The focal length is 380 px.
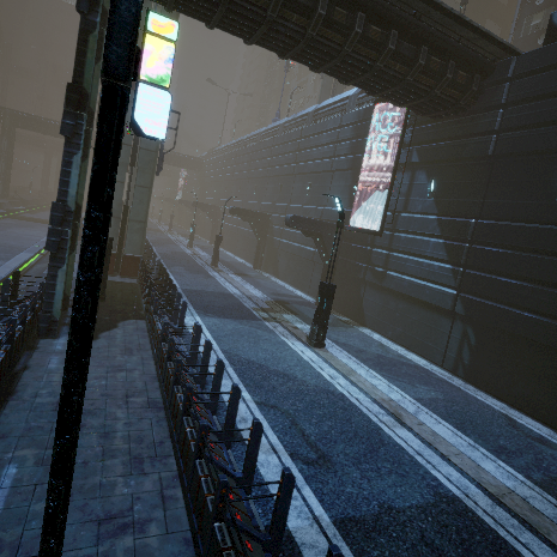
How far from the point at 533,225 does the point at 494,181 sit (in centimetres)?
257

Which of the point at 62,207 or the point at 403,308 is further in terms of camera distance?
the point at 403,308

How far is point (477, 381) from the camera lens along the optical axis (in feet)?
44.0

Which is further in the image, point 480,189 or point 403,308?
point 403,308

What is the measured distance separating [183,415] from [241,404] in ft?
8.37

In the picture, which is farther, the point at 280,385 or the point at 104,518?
the point at 280,385

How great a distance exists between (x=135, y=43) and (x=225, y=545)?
15.9 feet

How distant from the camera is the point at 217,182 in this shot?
54122 mm

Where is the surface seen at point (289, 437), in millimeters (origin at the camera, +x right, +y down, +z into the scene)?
(249, 3316, 8052)

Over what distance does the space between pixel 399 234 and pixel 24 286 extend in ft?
57.3

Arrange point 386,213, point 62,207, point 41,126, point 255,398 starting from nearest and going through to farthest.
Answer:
point 255,398 < point 62,207 < point 386,213 < point 41,126

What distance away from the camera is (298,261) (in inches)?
1090

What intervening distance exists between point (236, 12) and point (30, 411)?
461 inches

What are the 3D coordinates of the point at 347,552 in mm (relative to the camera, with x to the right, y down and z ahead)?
(991, 3845, 5400)

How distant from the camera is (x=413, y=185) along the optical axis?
17586mm

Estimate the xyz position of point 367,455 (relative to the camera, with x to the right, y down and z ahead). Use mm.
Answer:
(1852, 3655, 7887)

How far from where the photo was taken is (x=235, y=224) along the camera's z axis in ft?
141

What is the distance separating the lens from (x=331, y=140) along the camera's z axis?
25.0 metres

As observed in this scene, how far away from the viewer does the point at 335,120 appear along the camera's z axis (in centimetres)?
2473

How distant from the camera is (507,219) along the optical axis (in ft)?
43.5

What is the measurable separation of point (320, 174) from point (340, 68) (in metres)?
12.8

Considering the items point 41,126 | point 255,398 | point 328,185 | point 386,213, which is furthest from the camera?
point 41,126

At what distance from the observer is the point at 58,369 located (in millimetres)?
9220
